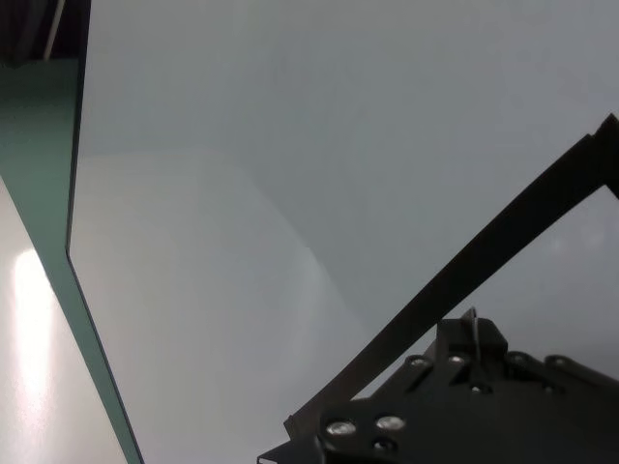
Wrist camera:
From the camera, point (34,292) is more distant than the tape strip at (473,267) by 1338mm.
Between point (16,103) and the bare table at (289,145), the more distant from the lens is point (16,103).
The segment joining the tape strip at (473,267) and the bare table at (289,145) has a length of 137mm.
